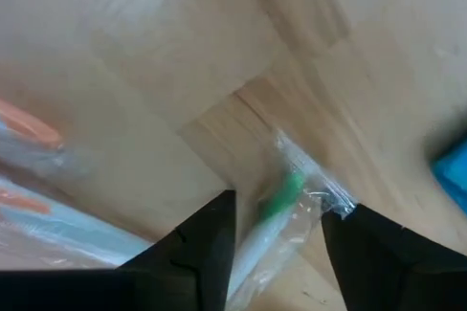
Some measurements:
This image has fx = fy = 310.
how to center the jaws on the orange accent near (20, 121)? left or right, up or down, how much Left 7.4 cm and up 3.4 cm
